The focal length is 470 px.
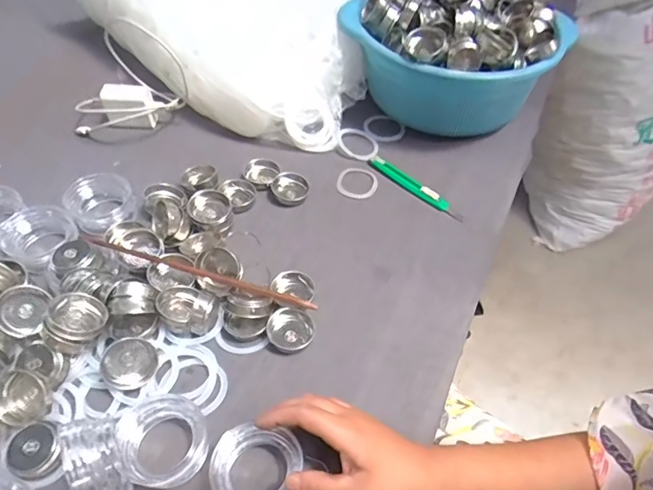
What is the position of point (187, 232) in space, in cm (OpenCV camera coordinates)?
(-14.7, -1.1, 52.5)

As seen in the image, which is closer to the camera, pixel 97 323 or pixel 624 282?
pixel 97 323

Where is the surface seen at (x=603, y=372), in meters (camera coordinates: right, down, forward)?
(0.730, 0.335, 1.168)

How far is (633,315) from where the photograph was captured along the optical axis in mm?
1334

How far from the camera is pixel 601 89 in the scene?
1170 millimetres

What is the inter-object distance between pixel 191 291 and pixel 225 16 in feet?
1.305

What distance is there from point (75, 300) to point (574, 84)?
1.215 m

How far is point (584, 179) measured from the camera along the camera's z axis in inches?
53.56

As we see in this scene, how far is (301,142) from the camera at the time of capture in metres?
0.646

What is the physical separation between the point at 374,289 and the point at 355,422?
0.590 feet

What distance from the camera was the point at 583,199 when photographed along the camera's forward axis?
1.397m

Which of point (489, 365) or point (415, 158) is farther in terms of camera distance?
point (489, 365)

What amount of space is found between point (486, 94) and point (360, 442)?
45.5 cm

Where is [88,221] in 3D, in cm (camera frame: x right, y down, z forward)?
(-25.7, -2.3, 54.0)

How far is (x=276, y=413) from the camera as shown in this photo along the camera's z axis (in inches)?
13.77

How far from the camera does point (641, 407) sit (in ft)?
1.060

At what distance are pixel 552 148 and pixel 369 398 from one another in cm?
117.4

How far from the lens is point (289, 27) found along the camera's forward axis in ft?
2.193

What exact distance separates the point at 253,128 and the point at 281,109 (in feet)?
0.146

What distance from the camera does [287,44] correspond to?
0.663 metres

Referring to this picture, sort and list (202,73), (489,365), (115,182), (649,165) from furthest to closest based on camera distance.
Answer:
(649,165)
(489,365)
(202,73)
(115,182)

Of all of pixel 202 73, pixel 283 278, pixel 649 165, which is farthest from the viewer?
pixel 649 165

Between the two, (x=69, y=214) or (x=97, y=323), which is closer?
(x=97, y=323)
